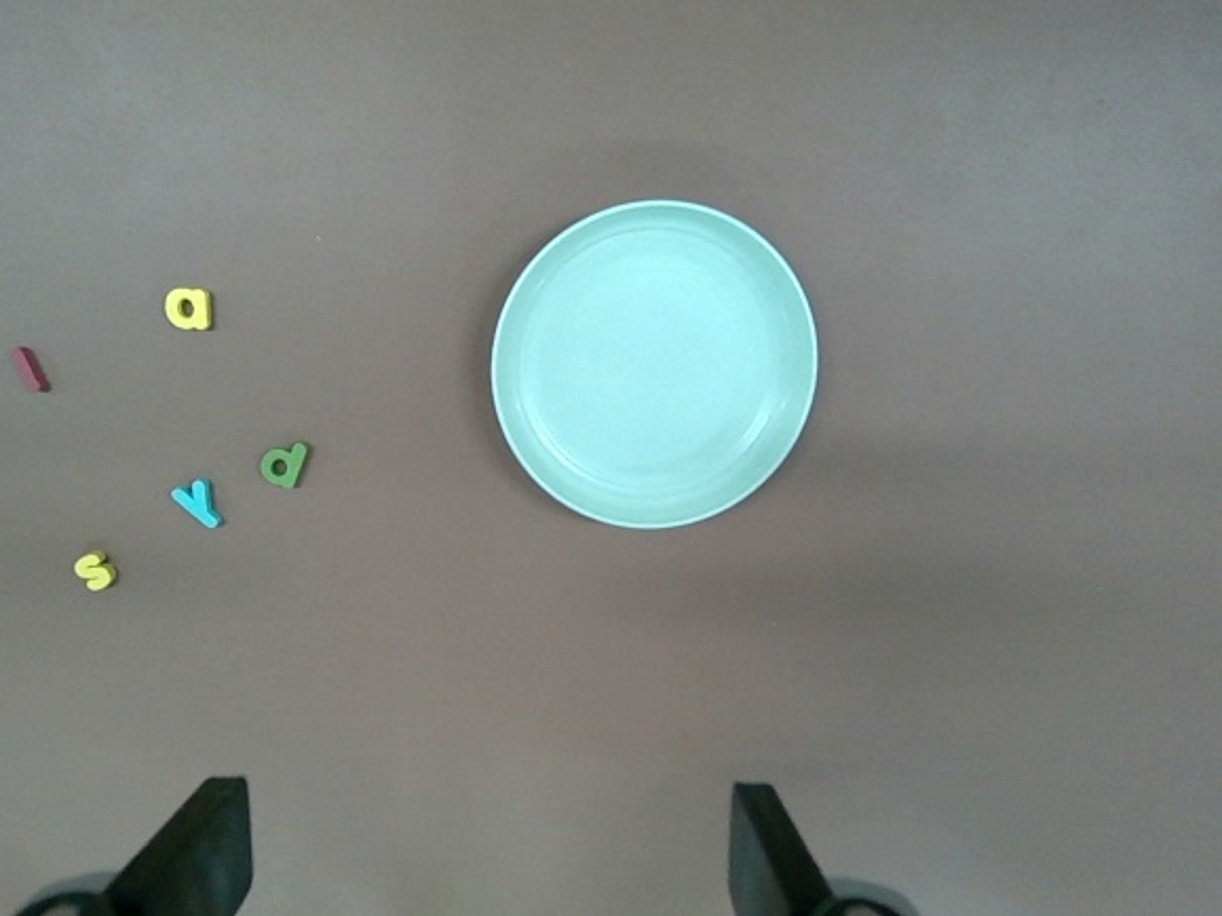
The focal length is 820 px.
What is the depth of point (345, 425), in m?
0.529
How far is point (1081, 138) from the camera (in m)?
0.485
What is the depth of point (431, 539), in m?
0.553
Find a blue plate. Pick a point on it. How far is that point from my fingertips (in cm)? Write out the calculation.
Where the fingertips would meet: at (498, 800), depth: about 16.4 cm
Blue plate: at (657, 351), depth: about 51.3 cm
Ahead = object depth - fingertip depth = 51.3 - 16.4 = 34.9 cm
Right of the fingertips: about 7.7 cm
Down from the fingertips: about -15.5 cm
Total distance = sqrt(ahead^2 + right^2 + down^2) = sqrt(34.9^2 + 7.7^2 + (-15.5)^2) = 39.0 cm
